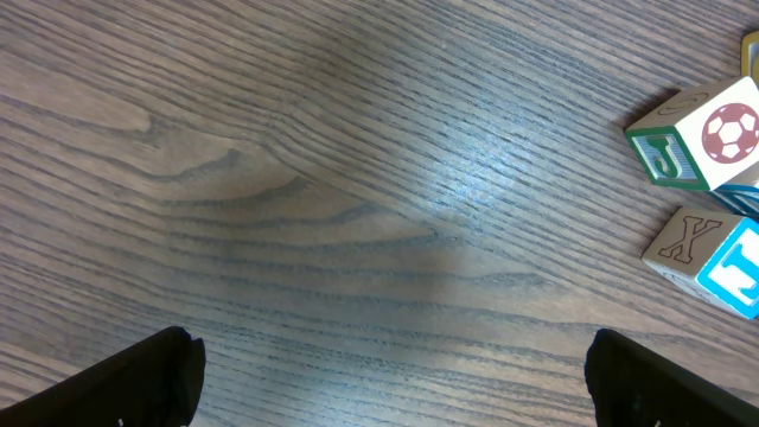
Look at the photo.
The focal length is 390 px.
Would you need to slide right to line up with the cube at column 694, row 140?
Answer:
Yes
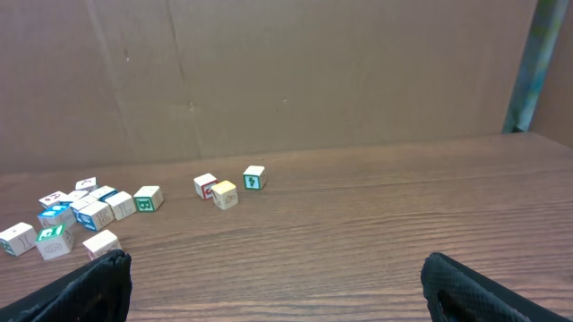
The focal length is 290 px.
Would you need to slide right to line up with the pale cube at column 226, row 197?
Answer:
No
